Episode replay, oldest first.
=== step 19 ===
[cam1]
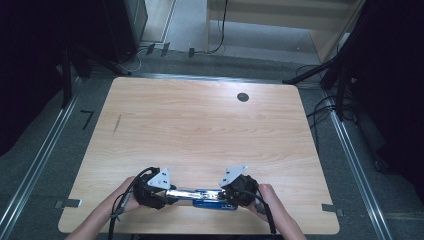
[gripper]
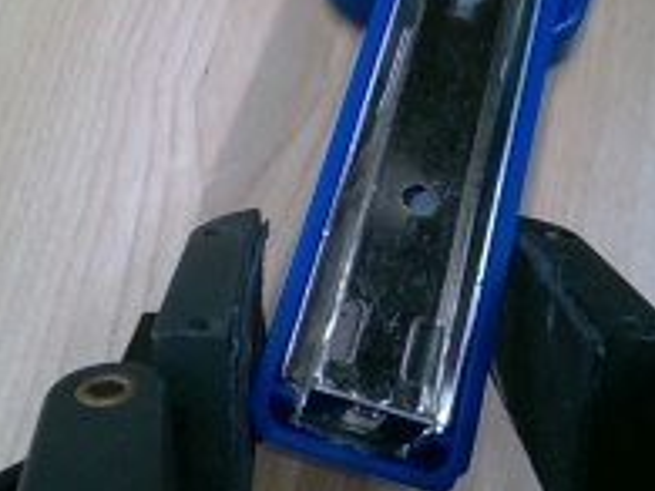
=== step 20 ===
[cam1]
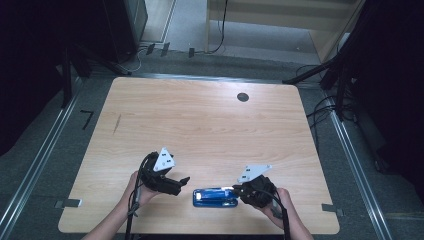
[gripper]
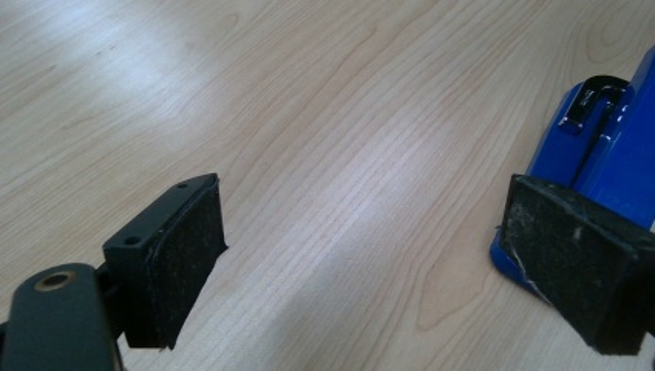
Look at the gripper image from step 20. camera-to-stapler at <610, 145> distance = 0.135 m
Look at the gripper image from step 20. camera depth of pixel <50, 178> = 0.184 m
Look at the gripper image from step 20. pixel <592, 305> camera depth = 0.068 m
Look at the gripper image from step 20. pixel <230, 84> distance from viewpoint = 0.214 m
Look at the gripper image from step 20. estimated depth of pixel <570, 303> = 0.073 m
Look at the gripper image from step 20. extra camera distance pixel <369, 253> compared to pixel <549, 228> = 0.078 m
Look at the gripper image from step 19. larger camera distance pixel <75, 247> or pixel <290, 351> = Pixel <75, 247>
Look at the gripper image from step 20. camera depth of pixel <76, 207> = 0.174 m
